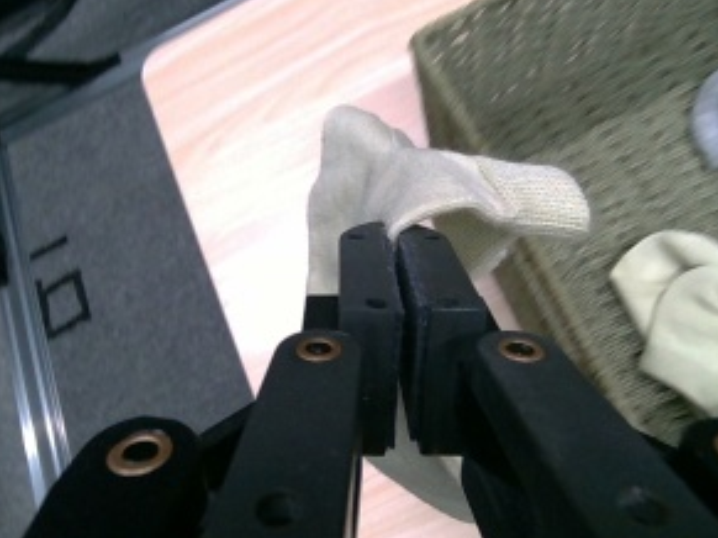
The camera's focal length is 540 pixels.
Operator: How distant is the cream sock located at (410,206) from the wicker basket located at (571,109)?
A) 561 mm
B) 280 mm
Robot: B)
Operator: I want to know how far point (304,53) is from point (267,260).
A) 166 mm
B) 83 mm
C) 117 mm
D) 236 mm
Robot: A)
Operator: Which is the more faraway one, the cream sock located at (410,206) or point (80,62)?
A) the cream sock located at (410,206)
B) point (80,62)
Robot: B)
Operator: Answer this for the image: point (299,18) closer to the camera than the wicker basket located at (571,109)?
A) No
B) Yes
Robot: A)
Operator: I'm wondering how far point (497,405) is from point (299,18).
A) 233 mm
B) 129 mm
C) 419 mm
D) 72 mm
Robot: C)
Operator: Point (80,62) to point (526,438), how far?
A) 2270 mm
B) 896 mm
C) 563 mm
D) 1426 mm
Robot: D)
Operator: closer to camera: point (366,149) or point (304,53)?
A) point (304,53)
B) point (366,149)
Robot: B)
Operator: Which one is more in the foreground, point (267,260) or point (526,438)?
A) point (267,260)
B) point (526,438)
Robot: B)
